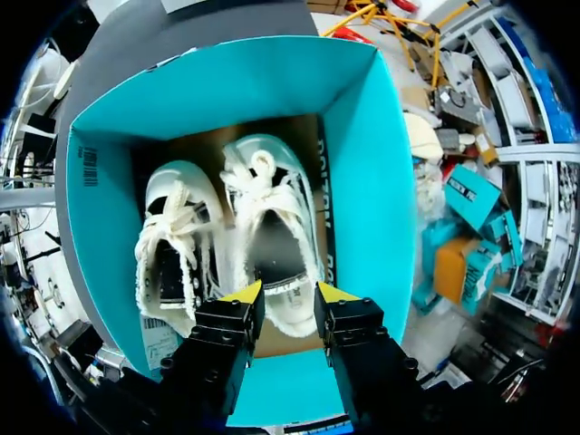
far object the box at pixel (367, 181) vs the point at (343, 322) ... box at pixel (367, 181)
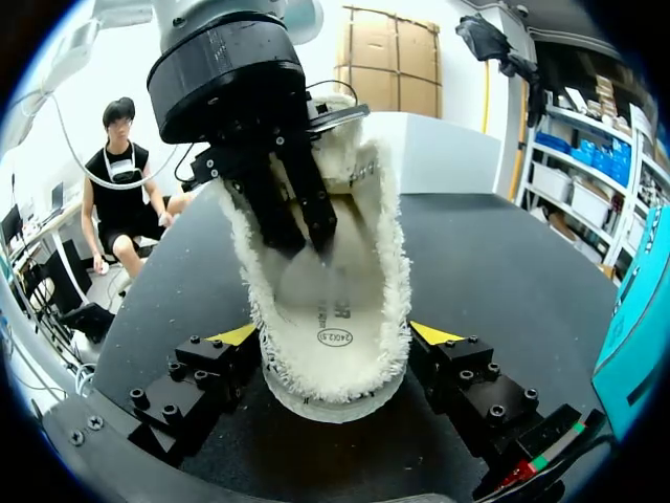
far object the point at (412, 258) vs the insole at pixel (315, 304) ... point at (412, 258)
